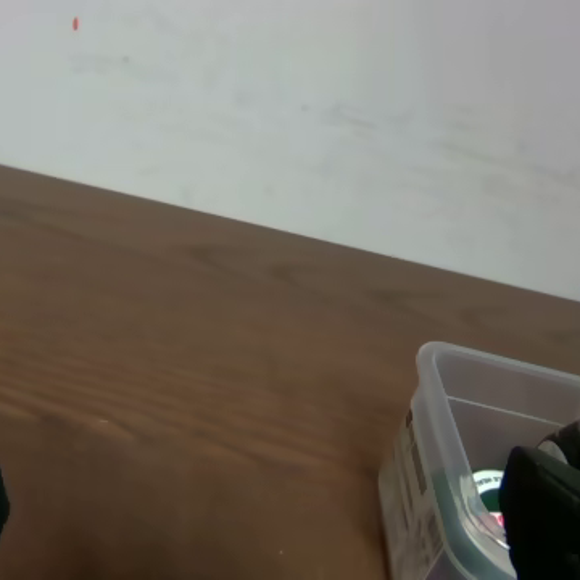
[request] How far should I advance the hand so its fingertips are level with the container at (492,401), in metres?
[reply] 0.17 m
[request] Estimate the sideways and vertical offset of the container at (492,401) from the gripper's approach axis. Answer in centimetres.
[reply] right: 15 cm, then down: 12 cm
